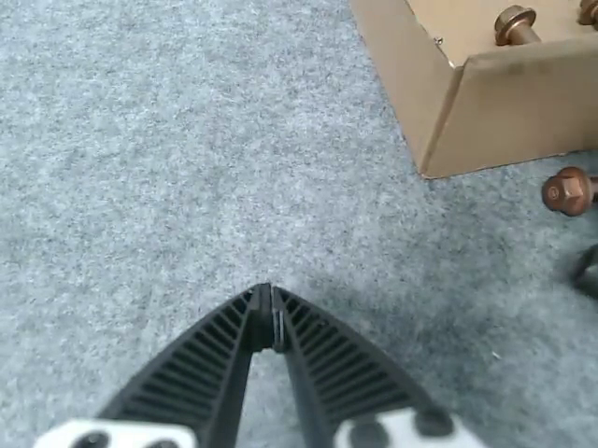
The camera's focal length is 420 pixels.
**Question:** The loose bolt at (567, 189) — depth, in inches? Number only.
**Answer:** 6.8

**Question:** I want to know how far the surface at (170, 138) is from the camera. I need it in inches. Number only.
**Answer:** 8.3

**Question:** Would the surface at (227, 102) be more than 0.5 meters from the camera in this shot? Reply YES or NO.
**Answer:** NO.

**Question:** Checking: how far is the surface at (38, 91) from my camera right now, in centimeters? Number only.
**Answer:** 23.2

